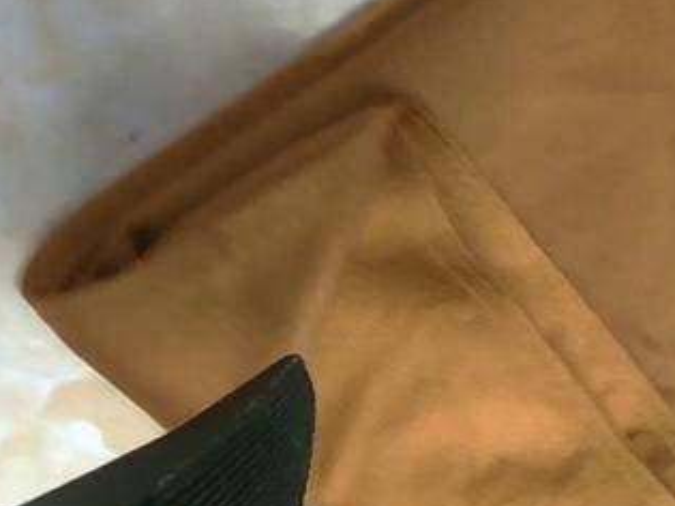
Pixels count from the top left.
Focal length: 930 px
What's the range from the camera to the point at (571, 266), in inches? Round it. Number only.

9

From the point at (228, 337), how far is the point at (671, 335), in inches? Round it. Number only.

5

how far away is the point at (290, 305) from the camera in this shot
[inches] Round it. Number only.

8

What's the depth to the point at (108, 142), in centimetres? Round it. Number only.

17

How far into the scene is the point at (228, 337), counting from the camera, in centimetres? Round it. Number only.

19

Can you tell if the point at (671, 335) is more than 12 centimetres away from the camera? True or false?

True

